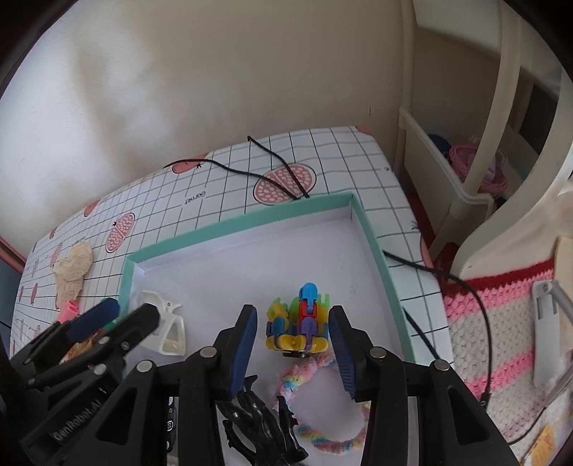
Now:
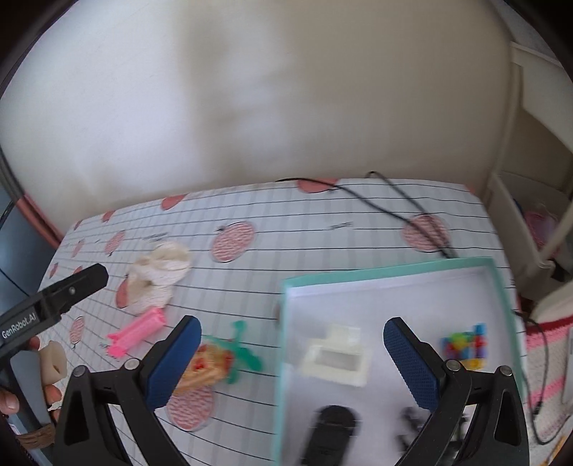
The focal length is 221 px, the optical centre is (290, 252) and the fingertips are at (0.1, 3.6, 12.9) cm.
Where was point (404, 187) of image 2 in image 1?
[273, 143]
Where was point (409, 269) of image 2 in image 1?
[238, 223]
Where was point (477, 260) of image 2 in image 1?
[333, 199]
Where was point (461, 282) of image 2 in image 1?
[315, 231]
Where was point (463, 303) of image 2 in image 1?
[314, 257]
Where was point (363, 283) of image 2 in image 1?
[193, 248]
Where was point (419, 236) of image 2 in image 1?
[274, 189]
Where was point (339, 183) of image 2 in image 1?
[207, 156]
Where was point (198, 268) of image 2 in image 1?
[97, 261]
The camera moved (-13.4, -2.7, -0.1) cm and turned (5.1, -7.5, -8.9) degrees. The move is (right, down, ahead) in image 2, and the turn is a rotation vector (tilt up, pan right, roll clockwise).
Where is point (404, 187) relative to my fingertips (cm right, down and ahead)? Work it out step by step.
Same point in image 1: (273, 143)
Lens distortion: too large to triangulate
Depth ≈ 28.1 cm
Right of the camera ≈ 16.6 cm
Down from the camera ≈ -9.5 cm
From the fingertips = (right, down, depth) − fingertips = (16.6, -9.5, 28.1) − (0.1, 3.6, 12.9) = (16.5, -13.1, 15.2) cm
Would closing now pinch that exact spot? no
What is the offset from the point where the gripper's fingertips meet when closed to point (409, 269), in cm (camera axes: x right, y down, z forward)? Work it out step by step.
Same point in image 1: (238, 223)
Lens distortion: too large to triangulate
Depth ≈ 18.4 cm
Right of the camera ≈ 11.1 cm
Down from the camera ≈ 1.6 cm
From the fingertips = (right, down, depth) − fingertips = (11.1, 1.6, 18.4) − (0.1, 3.6, 12.9) = (11.0, -2.0, 5.5) cm
Would closing now pinch that exact spot? no
